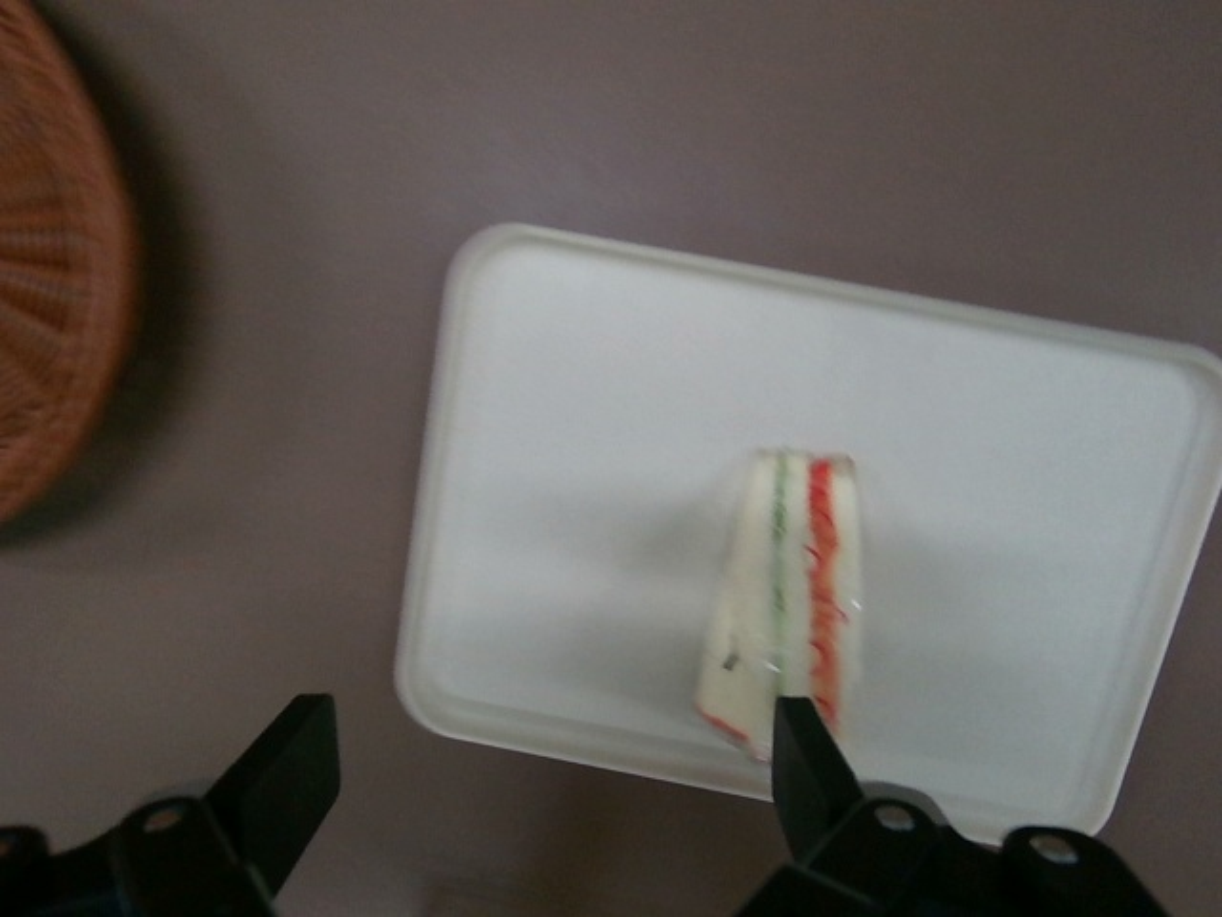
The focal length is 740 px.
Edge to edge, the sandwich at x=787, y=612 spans 0.07 m.
